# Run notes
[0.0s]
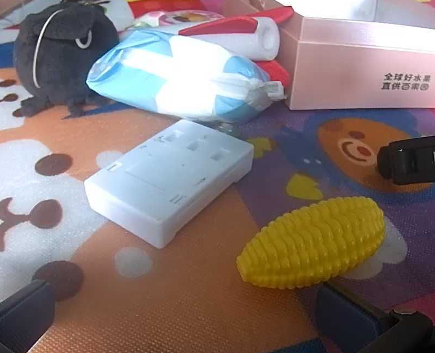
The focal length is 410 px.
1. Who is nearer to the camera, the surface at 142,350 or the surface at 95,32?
the surface at 142,350
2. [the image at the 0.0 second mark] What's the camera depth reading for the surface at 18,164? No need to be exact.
22cm
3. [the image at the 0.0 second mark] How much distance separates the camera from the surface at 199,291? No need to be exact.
16cm
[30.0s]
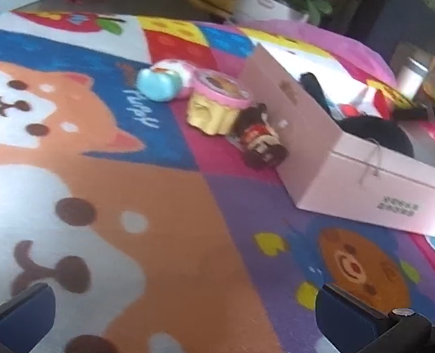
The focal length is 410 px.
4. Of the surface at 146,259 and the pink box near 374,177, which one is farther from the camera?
the pink box near 374,177
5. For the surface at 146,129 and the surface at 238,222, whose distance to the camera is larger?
the surface at 146,129
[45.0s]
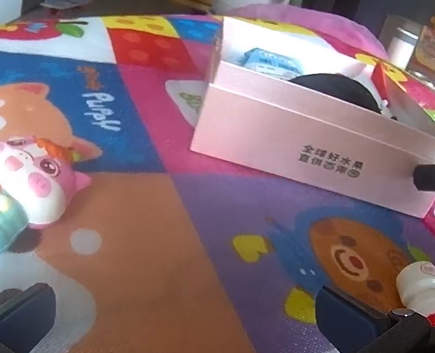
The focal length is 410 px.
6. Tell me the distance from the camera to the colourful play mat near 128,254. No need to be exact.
19cm
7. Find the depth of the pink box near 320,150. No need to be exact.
28cm
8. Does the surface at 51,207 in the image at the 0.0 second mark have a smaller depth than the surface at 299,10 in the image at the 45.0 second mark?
yes
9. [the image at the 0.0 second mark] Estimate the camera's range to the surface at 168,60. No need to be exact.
20cm
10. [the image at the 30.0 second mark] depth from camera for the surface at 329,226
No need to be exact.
30cm
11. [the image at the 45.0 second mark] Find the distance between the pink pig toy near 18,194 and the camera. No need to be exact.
16cm
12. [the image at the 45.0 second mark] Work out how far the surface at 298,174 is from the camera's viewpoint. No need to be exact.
29cm
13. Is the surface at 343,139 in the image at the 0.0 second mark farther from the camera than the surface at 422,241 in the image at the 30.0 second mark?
no
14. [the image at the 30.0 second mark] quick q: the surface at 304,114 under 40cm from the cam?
yes
